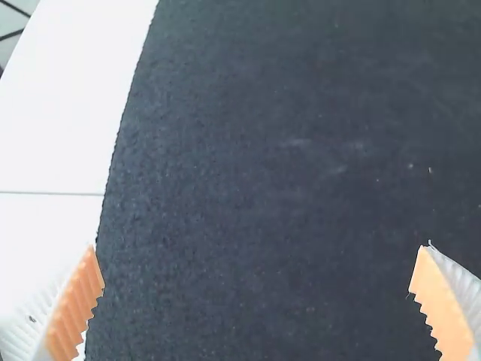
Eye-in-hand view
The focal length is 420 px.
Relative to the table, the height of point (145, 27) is 0.000m.
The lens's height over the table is 0.338m.
